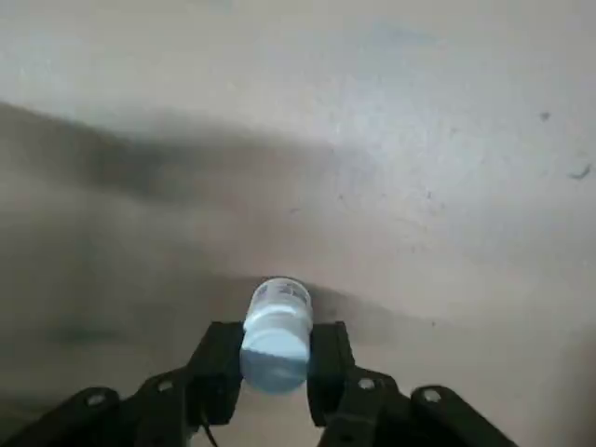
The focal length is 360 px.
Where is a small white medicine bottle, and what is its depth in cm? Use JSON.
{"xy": [277, 334], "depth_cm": 13.0}
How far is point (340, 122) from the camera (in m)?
0.176
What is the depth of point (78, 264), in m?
0.188
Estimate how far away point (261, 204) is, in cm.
18.4
